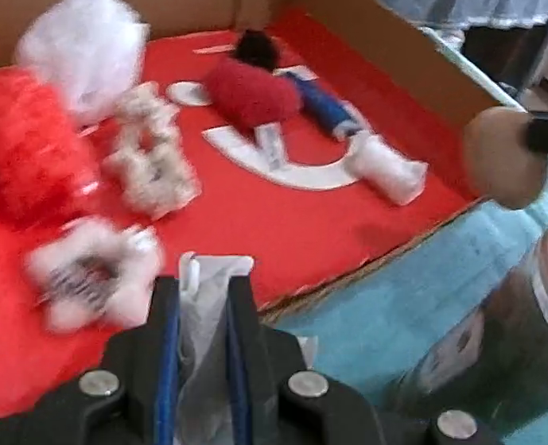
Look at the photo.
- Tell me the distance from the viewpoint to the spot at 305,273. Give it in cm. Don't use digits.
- twenty-six centimetres
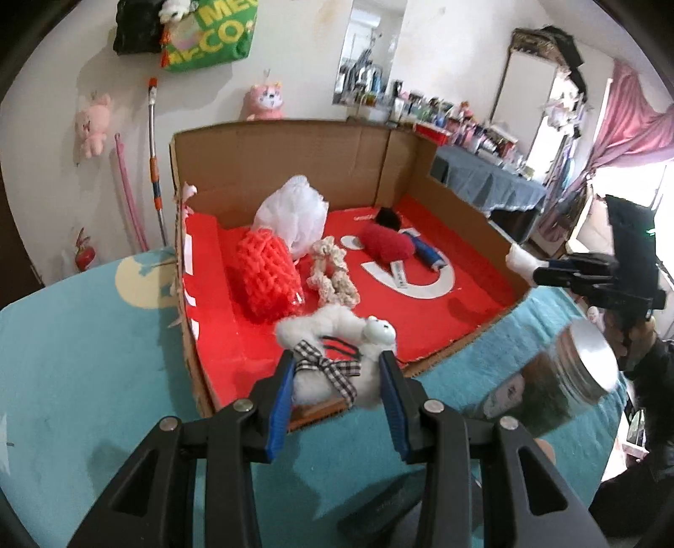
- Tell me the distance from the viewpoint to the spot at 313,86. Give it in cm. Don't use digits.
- eighty-nine centimetres
